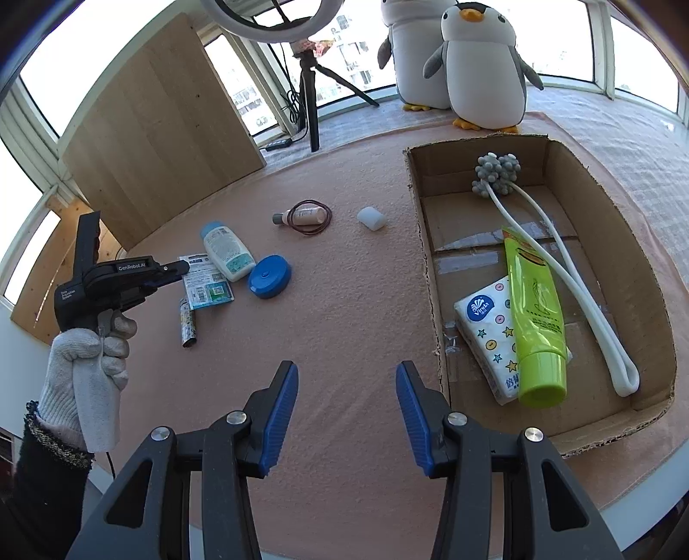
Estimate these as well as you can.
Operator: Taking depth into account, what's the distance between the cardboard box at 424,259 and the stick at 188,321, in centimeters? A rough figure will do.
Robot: About 29 cm
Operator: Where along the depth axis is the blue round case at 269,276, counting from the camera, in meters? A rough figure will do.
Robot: About 0.27 m
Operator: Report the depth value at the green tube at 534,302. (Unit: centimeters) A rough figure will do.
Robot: About 14 cm
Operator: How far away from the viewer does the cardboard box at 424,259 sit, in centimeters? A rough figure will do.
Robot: About 16 cm
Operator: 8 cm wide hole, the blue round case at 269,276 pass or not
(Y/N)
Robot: Y
